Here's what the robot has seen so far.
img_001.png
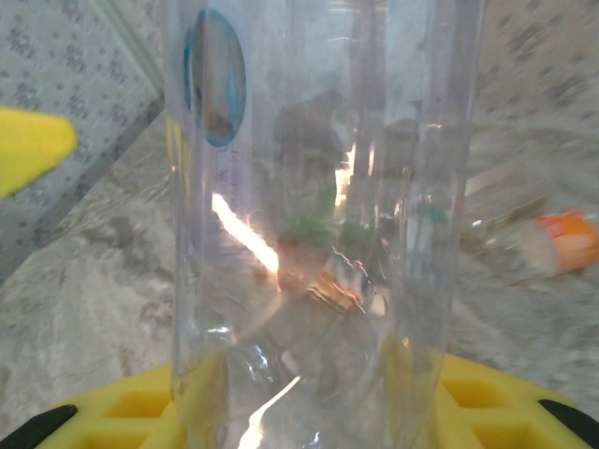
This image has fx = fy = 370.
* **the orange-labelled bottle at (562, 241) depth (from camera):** 34 cm
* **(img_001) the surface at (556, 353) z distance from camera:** 33 cm
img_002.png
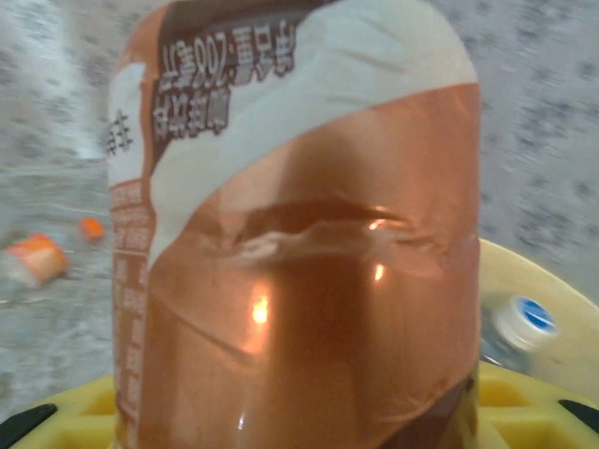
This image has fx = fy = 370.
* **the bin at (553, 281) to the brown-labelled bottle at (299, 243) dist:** 27 cm
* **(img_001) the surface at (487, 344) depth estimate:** 35 cm
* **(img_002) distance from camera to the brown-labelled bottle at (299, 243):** 6 cm
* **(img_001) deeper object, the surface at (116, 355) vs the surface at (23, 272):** the surface at (23, 272)
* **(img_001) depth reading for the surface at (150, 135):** 76 cm
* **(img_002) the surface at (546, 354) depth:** 27 cm
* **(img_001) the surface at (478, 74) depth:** 50 cm
